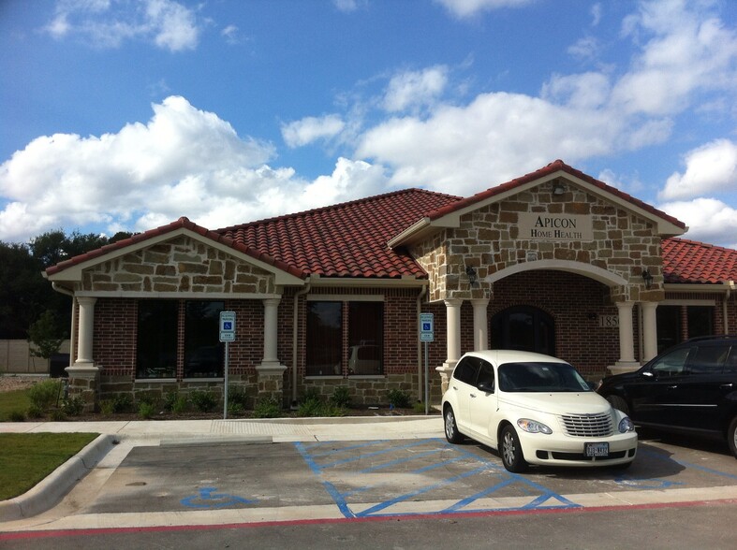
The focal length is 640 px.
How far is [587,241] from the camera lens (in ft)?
51.4

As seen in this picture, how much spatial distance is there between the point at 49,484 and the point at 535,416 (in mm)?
6304

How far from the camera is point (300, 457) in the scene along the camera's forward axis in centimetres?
1035

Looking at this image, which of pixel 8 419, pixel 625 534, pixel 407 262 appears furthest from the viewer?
pixel 407 262

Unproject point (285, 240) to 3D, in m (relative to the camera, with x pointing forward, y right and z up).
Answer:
(18.42, -2.38, 0.98)

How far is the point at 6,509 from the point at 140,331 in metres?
8.54

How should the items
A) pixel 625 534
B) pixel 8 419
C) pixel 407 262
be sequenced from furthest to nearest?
pixel 407 262 → pixel 8 419 → pixel 625 534

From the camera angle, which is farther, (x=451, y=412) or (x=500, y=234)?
(x=500, y=234)

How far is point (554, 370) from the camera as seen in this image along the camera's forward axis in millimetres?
10320

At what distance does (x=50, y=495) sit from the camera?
7703 millimetres

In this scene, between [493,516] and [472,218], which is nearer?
[493,516]

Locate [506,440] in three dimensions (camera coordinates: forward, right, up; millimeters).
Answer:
(9305, 1989, -2388)

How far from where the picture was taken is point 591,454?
28.2 feet

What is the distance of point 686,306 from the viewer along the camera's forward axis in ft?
60.6

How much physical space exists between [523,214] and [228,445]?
340 inches

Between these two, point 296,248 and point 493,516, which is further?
point 296,248

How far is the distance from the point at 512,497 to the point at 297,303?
9119 millimetres

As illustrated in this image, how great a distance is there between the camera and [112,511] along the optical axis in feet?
24.0

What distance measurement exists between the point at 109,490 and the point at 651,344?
12.9 metres

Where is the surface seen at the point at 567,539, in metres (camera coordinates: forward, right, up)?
(6.31, 1.95, -2.59)

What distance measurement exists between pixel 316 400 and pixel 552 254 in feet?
21.9

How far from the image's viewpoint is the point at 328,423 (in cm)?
1374

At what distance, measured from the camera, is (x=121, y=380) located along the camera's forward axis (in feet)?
48.6
